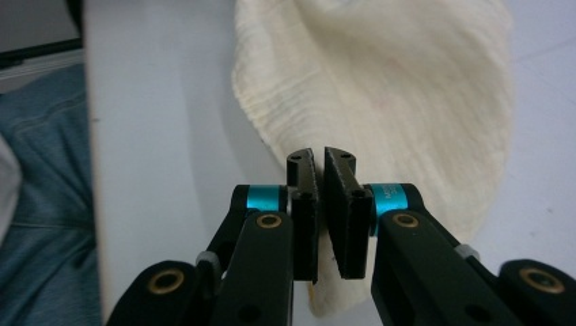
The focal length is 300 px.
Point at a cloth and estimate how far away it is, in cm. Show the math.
Position in the image: (371, 78)
Endpoints: (250, 120), (510, 120)
Size in the image = 510 - 250 = 260 px
Physical size ~ 16.0 cm
Distance = focal length * physical size / size in the image = 300 * 16.0 / 260 = 18.5 cm
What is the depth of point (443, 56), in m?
0.200
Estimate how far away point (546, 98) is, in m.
0.197
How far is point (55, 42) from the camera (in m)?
1.245
